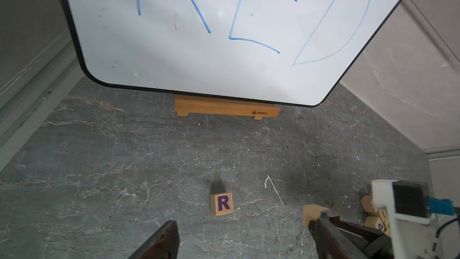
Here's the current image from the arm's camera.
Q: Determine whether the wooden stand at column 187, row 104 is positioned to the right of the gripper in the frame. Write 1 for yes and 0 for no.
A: 0
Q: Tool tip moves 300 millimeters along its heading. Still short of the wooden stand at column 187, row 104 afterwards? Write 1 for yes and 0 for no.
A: 0
